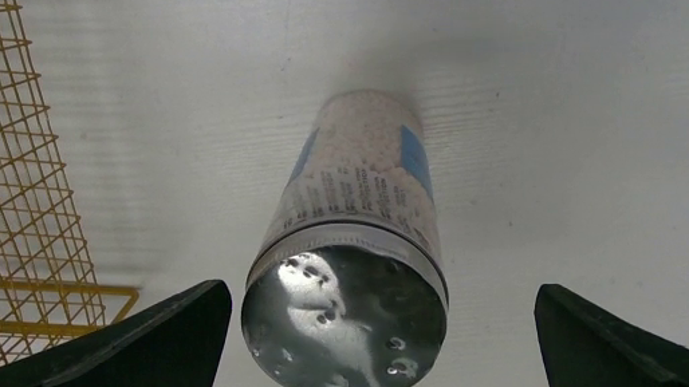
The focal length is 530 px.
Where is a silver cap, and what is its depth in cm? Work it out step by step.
Location: (343, 314)
Edge pixels: (241, 313), (445, 313)
Apparent span = 445 - 241 = 204 px
Actual span ≈ 5.5 cm
Distance from the camera = focal length * actual span / apparent span = 530 * 5.5 / 204 = 14.3 cm
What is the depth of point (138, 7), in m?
0.239
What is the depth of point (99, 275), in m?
0.308
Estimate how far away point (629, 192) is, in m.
0.286
